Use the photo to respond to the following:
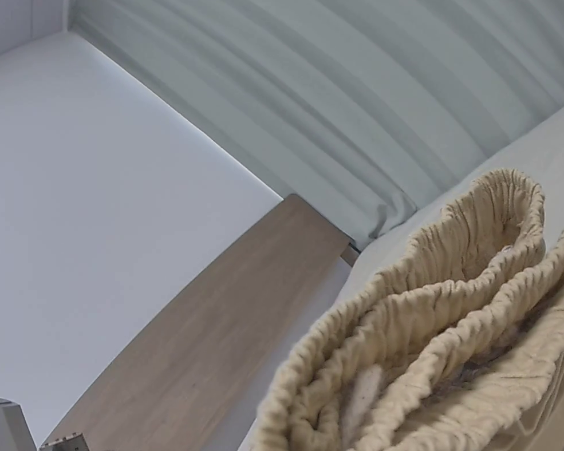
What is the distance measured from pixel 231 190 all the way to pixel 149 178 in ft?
1.292

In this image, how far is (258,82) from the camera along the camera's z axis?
132.1 centimetres

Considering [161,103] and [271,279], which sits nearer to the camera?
[271,279]

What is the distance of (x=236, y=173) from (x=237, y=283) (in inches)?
25.75

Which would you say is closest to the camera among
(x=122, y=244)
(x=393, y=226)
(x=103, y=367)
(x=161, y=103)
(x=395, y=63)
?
(x=103, y=367)

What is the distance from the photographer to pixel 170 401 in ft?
2.708

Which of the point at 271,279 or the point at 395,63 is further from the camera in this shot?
the point at 271,279

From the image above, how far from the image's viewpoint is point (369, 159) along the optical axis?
1258mm

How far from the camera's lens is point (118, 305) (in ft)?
3.298

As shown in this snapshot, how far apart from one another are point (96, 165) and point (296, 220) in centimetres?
97.4

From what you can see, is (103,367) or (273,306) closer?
(103,367)

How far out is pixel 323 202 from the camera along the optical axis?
1.434 metres

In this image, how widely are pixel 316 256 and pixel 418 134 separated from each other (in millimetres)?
689

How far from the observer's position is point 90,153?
1.331 metres

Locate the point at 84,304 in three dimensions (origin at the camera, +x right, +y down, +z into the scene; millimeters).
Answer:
(-722, 249, 965)

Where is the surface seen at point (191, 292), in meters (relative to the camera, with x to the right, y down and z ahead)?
(-0.340, 0.238, 1.080)

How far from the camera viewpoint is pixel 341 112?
1.203 m

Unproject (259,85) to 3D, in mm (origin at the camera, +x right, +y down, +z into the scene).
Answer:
(-111, -627, 1323)

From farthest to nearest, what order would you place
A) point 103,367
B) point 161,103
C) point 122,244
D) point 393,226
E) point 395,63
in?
point 161,103 > point 393,226 > point 122,244 > point 395,63 > point 103,367

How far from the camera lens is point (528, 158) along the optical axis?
63.9 cm

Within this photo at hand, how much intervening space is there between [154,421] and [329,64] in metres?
1.387

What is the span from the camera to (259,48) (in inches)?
48.38

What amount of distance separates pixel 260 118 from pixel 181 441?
132.5cm
